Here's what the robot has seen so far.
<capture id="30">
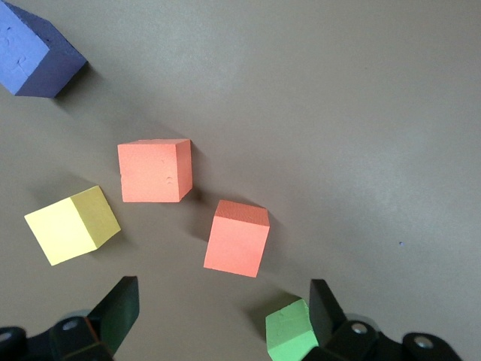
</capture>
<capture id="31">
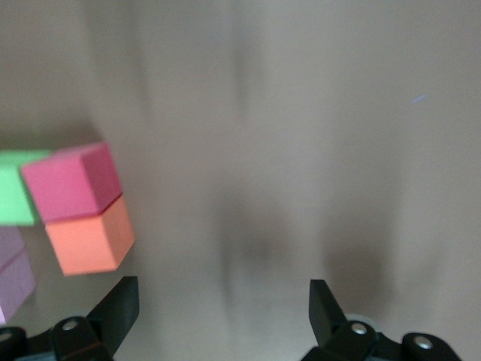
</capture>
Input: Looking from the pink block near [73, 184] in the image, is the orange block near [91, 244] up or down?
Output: down
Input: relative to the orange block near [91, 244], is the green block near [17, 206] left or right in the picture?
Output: left
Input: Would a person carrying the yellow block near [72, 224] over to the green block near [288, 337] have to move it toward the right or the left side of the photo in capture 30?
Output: right
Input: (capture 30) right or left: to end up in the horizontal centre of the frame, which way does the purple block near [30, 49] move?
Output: right
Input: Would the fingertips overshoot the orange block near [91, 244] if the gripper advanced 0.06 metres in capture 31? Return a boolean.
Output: False
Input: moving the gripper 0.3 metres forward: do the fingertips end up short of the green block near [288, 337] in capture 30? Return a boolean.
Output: False
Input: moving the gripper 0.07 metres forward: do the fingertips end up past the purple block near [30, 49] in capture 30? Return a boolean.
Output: False
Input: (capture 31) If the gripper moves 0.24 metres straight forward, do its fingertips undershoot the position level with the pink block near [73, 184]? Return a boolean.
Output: False
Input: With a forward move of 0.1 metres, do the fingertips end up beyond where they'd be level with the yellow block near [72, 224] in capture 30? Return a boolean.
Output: False
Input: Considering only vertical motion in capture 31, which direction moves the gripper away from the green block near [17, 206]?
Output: down
